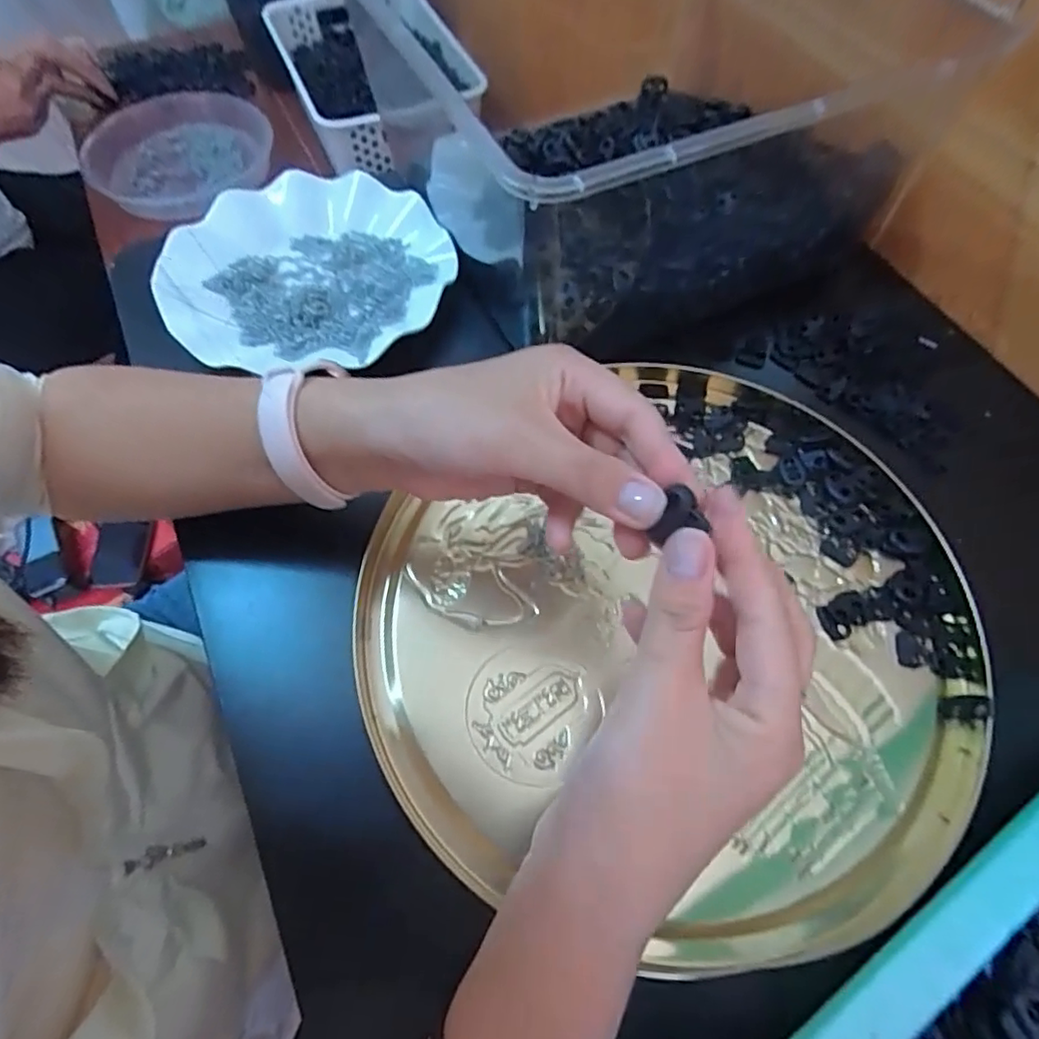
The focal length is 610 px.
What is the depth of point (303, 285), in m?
0.39
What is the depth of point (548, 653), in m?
0.30
